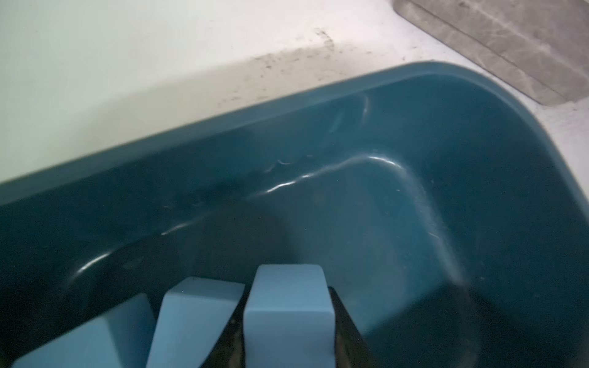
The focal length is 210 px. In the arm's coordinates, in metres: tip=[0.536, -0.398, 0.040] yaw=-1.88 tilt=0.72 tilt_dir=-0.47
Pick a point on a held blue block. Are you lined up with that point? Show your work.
Held blue block: at (288, 314)
Spot straight below the gripper: (291, 297)
Gap right in the picture ~ -0.004 m
Gap up in the picture ~ 0.002 m
Picture right, in the arm's axes = (cos(yaw), sin(yaw)) = (cos(-1.88), sin(-1.88)) = (-0.304, -0.953)
Picture up, in the arm's axes = (-sin(yaw), cos(yaw)) = (0.953, -0.304)
Move = gap right * picture right + gap up * picture up = -0.004 * (-0.304, -0.953) + 0.002 * (0.953, -0.304) = (0.003, 0.003) m
Target = tip + move = (0.536, -0.398) + (0.003, 0.003) = (0.539, -0.395) m
Distance to move = sqrt(0.003**2 + 0.003**2) = 0.004 m
Lined up (within 0.02 m)? 0.004 < 0.02, so yes
